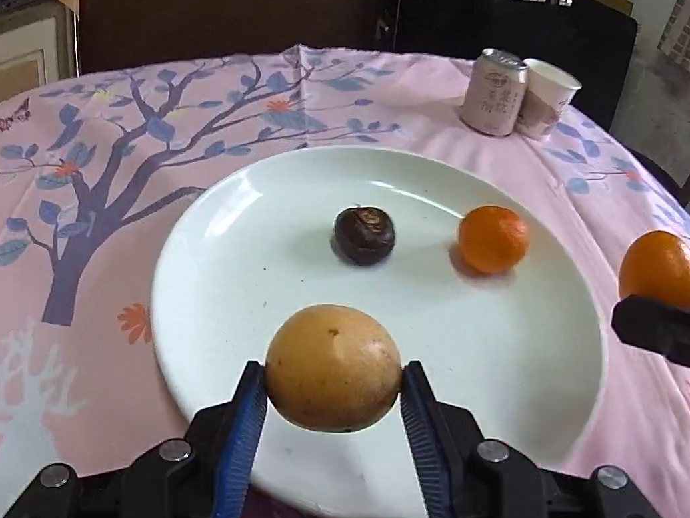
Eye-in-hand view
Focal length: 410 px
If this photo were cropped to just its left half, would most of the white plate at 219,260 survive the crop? yes
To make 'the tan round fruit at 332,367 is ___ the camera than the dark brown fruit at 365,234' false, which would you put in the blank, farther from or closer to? farther from
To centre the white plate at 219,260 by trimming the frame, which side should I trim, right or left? right
